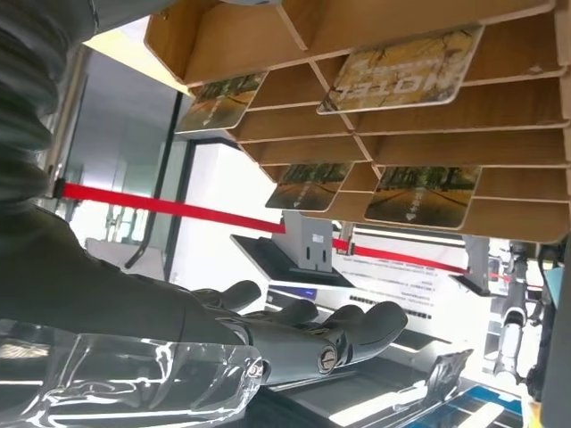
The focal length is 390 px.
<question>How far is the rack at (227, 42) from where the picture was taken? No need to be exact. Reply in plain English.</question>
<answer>The distance from the camera to the rack at (227, 42) is 8 in.</answer>
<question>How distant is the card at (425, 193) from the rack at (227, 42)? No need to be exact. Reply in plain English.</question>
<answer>The Euclidean distance from the rack at (227, 42) to the card at (425, 193) measures 5 in.</answer>
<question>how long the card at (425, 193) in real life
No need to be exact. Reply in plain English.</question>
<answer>Along its longest axis, the card at (425, 193) measures 2 in.</answer>
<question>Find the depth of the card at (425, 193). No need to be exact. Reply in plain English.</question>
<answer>Looking through the camera, the card at (425, 193) is about 8 in away.</answer>
